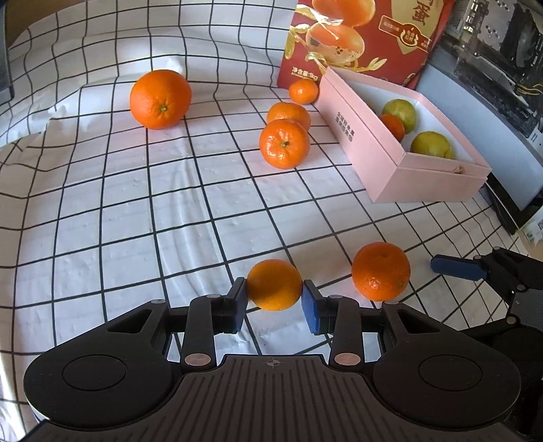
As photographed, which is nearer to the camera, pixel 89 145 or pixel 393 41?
pixel 89 145

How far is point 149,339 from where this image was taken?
64 millimetres

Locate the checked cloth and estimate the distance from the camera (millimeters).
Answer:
[136,221], 183 millimeters

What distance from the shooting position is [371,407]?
0.04m

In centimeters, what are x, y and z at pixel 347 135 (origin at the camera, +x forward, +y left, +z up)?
(27.4, -8.8, 10.2)

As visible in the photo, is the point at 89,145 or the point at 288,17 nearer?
the point at 89,145

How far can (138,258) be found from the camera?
16.5 cm

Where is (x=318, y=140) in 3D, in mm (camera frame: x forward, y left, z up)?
(291, -56, 99)

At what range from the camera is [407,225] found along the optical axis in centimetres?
23.7

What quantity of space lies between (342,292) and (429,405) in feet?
0.47

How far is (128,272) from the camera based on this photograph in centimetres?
15.7

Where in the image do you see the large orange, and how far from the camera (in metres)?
[160,99], 0.208 metres

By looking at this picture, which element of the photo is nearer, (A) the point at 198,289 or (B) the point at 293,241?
(A) the point at 198,289

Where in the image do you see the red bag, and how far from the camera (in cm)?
(356, 37), 27.5 cm

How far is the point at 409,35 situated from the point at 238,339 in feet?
1.46

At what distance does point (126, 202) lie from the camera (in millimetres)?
191

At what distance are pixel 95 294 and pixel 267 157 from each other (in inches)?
7.22

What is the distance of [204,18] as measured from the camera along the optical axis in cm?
27.3

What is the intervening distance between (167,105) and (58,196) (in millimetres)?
140

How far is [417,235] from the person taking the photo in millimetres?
231
